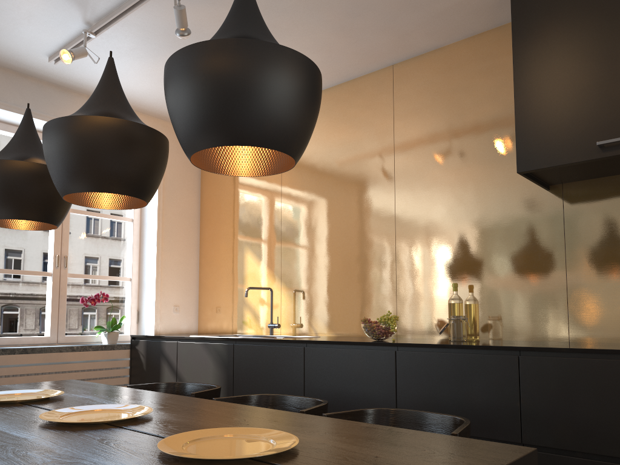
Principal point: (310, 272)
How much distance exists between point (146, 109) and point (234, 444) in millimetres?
3818

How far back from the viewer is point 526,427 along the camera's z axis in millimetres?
2321

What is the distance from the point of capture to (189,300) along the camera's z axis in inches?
193

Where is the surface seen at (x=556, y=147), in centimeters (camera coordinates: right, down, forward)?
(117, -59, 254)

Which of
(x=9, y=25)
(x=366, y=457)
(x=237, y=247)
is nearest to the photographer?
(x=366, y=457)

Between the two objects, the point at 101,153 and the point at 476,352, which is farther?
the point at 476,352

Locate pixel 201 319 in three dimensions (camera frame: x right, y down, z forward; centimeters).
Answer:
(-100, 44, 494)

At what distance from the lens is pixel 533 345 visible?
2.47 metres

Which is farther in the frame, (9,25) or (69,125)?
(9,25)

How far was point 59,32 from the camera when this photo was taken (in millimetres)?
3335

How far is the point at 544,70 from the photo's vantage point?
2599mm

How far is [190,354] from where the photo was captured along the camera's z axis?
3.88 meters

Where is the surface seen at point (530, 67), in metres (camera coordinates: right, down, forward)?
(1.09, -1.01, 2.64)

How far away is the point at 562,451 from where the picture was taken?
7.35ft

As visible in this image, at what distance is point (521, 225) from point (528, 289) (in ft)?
1.21

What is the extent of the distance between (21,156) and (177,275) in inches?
106

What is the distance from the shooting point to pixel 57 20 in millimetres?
3200

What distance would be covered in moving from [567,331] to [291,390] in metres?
1.58

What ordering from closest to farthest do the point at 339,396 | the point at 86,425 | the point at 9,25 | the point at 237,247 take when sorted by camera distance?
the point at 86,425
the point at 339,396
the point at 9,25
the point at 237,247

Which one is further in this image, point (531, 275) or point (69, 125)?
point (531, 275)

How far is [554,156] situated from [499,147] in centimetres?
70

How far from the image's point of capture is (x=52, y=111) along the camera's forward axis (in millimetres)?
4057

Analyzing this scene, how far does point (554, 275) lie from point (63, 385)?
2652 mm
